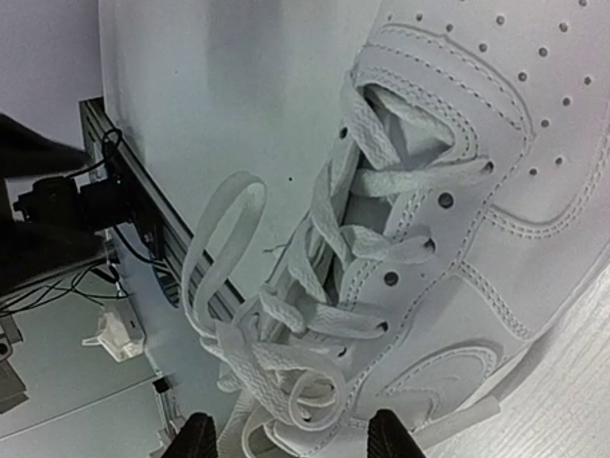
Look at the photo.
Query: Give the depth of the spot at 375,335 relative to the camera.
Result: 0.122 meters
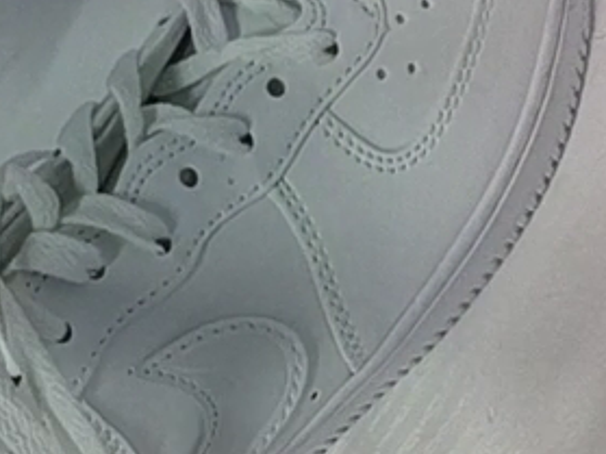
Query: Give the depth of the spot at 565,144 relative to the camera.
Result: 0.188 meters
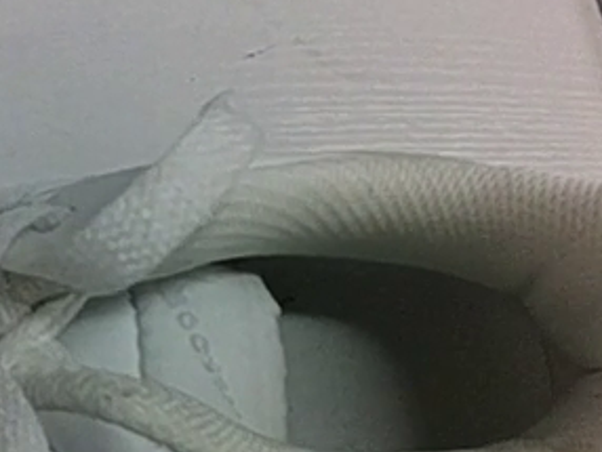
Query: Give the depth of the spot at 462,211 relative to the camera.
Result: 0.126 meters
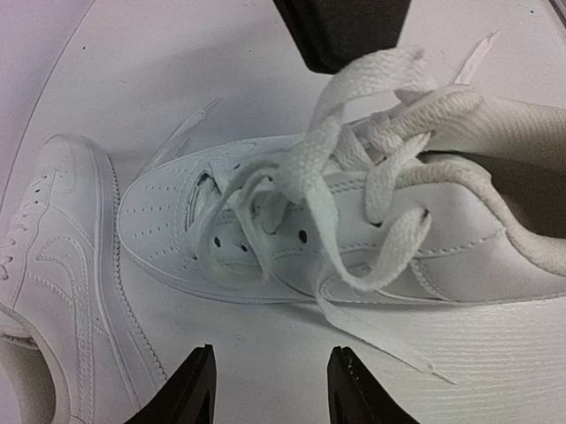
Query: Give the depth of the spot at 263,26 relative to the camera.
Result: 0.249 meters
